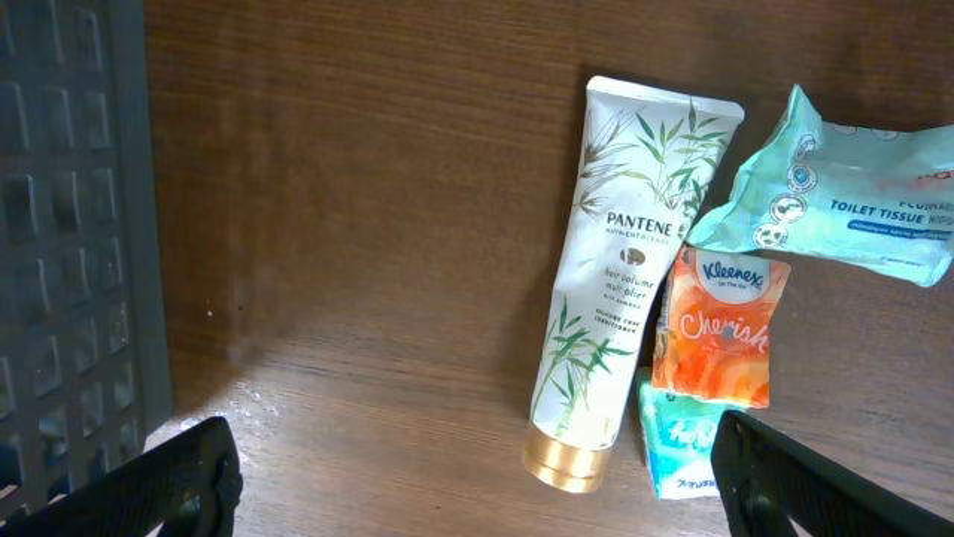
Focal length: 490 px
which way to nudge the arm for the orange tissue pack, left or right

Should be right.

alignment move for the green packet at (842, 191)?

The offset is 16.0 centimeters to the right and 1.1 centimeters up.

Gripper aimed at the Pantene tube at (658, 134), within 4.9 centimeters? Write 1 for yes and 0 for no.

0

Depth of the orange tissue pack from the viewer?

It's 23.8 centimeters away.

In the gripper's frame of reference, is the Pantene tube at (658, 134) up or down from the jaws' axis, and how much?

The TCP, moving up or down in the tool frame to center on the Pantene tube at (658, 134), needs to go 2.8 centimeters up.

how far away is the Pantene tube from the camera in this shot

Close to 23.4 centimeters.

